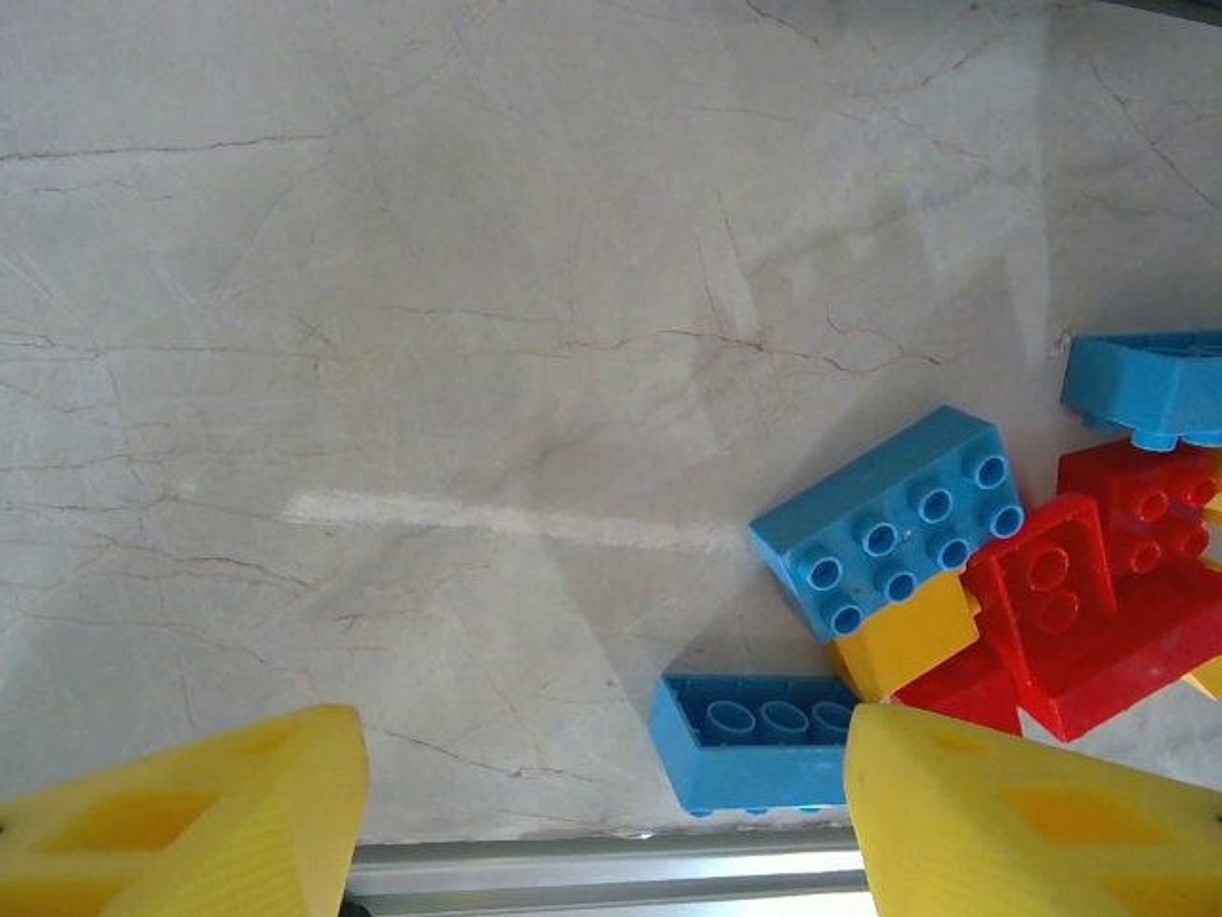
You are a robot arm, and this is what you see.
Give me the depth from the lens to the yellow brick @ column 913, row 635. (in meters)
about 0.204 m
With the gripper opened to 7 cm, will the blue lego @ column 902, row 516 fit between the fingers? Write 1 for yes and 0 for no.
1
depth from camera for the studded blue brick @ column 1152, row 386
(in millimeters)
about 181 mm
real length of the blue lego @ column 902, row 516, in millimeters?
about 63 mm
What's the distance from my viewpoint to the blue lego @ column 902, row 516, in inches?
about 7.3 in
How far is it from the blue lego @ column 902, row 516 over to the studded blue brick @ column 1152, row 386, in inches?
about 2.7 in
